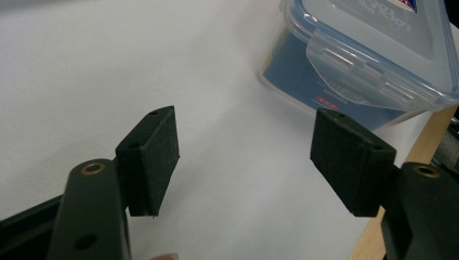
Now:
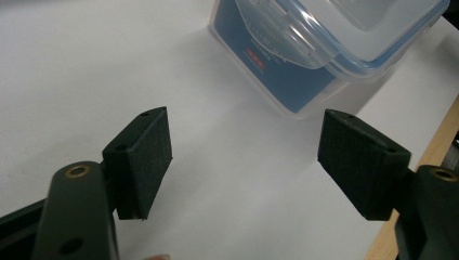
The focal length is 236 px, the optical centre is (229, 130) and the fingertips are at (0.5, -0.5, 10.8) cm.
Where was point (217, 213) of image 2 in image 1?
[220, 211]
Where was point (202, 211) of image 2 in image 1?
[207, 209]
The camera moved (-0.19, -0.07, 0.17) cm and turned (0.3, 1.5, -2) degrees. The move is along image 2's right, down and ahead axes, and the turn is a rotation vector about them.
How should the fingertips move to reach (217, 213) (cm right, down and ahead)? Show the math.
Same point in image 1: (220, 211)
Lens distortion: small
Without the rotation = (220, 211) rotated by (-0.3, -1.5, 2) degrees = (211, 212)
Parallax in x = 211 - 217 = -6 px, too small to triangulate
Estimated depth ≈ 13.2 cm
Right of the camera = (x - centre x) · depth / focal length = (217 - 229) · 13.2 / 236 = -0.7 cm
Down from the camera = (y - centre y) · depth / focal length = (213 - 130) · 13.2 / 236 = 4.6 cm
From the fingertips = (right, down, depth) - fingertips = (-0.7, 4.6, 13.2) - (0.5, -0.5, 10.8) = (-1.2, 5.1, 2.4) cm
Between the fingers? no
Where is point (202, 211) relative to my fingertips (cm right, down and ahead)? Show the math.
Same point in image 1: (207, 209)
Lens distortion: small
Without the rotation = (207, 209) rotated by (-0.3, -1.5, 2) degrees = (198, 210)
Parallax in x = 198 - 202 = -4 px, too small to triangulate
Estimated depth ≈ 13.0 cm
Right of the camera = (x - centre x) · depth / focal length = (202 - 229) · 13.0 / 236 = -1.5 cm
Down from the camera = (y - centre y) · depth / focal length = (211 - 130) · 13.0 / 236 = 4.5 cm
From the fingertips = (right, down, depth) - fingertips = (-1.5, 4.5, 13.0) - (0.5, -0.5, 10.8) = (-2.0, 5.0, 2.2) cm
Between the fingers? no
